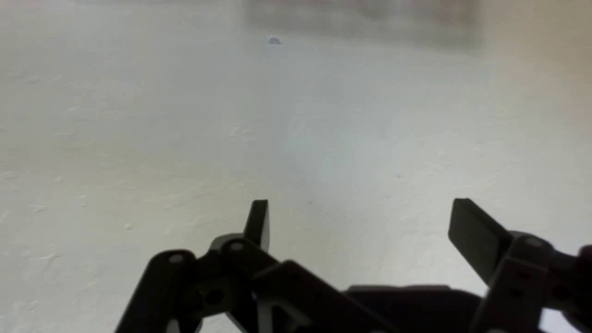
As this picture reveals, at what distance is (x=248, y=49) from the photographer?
360 mm

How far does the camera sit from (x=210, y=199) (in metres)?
0.320

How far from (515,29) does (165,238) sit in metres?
0.461

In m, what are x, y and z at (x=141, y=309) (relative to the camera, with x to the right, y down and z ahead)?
(-0.039, 0.036, 0.086)

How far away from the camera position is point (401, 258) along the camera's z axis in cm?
33.2

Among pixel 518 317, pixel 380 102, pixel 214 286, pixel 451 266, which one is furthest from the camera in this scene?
pixel 380 102

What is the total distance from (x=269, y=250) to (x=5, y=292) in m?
0.218

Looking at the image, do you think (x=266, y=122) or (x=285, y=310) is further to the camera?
(x=266, y=122)

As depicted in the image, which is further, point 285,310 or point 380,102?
point 380,102

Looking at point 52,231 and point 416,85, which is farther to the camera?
point 416,85

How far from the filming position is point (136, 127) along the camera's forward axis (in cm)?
32.6

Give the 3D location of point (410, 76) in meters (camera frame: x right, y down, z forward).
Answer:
(0.125, -0.104, 0.380)

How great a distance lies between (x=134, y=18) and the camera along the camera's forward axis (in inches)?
13.82

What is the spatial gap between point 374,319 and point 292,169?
0.874 feet

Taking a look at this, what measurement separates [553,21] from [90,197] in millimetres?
560

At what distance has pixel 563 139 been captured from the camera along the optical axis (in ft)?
1.275

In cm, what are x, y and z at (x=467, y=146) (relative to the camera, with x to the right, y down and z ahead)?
(18.5, -2.4, 37.0)

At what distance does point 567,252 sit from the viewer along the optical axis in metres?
0.360

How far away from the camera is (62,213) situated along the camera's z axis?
299 millimetres

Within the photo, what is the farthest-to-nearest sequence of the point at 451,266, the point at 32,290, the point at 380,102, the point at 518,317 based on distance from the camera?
1. the point at 380,102
2. the point at 451,266
3. the point at 32,290
4. the point at 518,317

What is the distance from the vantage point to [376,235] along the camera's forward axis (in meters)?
0.334

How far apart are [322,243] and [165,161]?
169 millimetres

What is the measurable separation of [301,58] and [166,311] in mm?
324
